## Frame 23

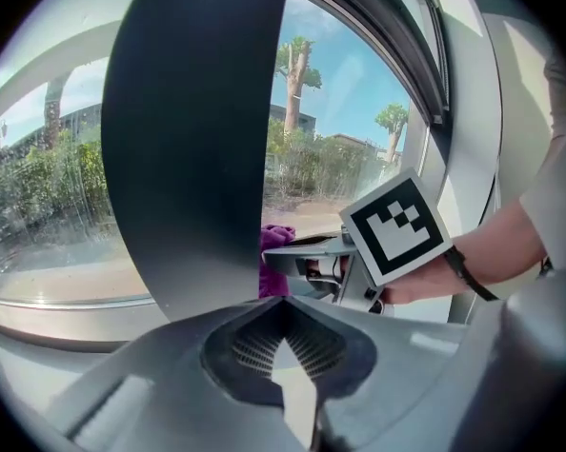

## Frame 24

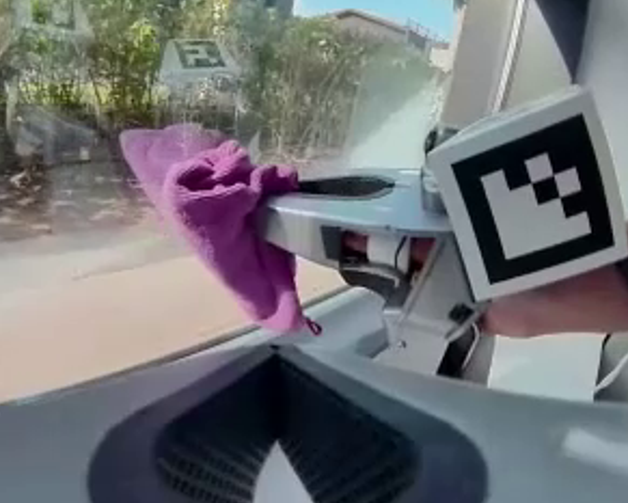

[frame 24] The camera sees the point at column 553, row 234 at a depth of 11.1 cm.
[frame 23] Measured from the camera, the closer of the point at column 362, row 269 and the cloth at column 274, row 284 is the point at column 362, row 269.
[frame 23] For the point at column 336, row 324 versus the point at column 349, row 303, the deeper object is the point at column 349, row 303.
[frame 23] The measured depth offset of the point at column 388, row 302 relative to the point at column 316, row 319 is 5.2 cm.
